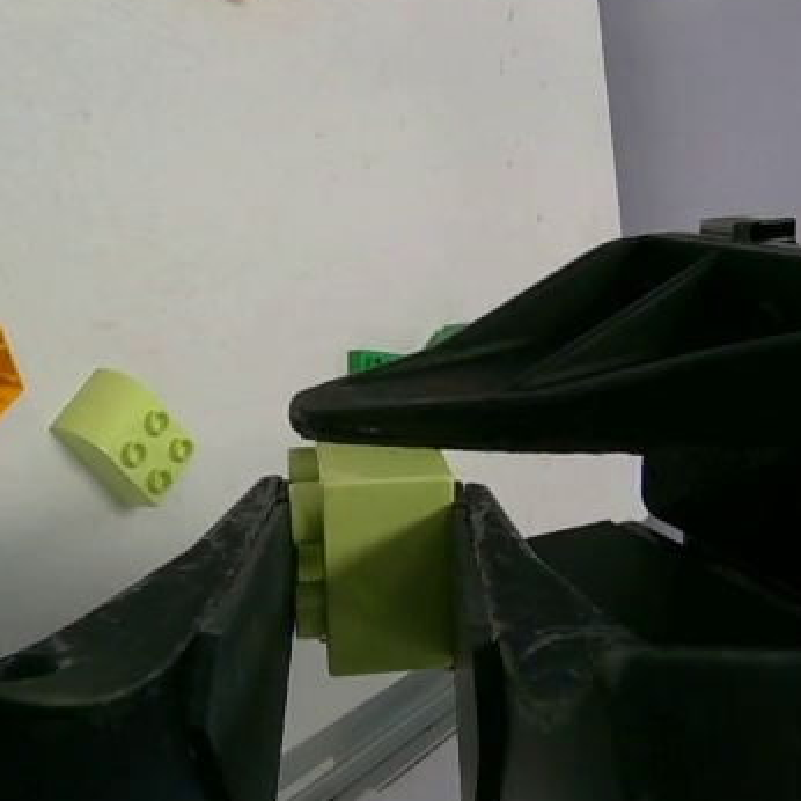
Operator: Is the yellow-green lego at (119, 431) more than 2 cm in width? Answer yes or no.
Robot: Yes.
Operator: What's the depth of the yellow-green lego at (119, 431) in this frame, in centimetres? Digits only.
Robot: 34.2
